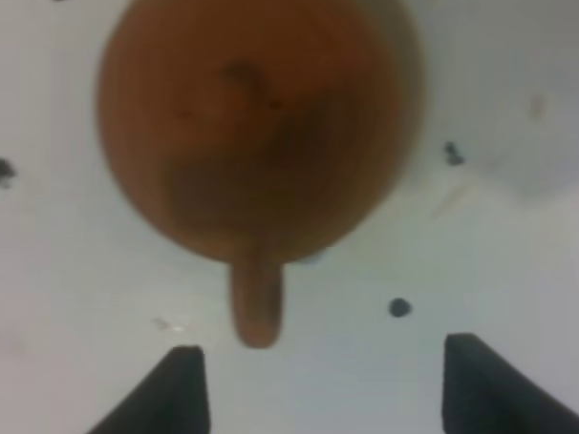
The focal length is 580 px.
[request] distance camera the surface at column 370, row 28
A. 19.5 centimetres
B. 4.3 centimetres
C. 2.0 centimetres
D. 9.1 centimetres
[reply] A.
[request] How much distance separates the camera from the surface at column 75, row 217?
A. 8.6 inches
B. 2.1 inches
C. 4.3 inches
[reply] A.
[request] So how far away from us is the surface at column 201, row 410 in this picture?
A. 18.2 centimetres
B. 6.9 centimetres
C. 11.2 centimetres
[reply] C.
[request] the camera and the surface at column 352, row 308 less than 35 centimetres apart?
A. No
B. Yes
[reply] B.
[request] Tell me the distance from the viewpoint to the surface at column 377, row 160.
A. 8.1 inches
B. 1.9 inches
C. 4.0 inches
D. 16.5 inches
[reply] A.
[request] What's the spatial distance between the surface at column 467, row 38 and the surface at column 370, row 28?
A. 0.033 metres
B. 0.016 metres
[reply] A.
